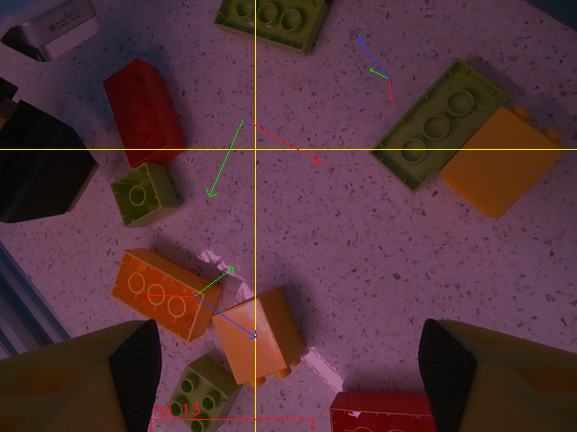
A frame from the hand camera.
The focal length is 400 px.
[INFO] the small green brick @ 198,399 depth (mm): 230
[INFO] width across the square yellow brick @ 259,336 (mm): 42
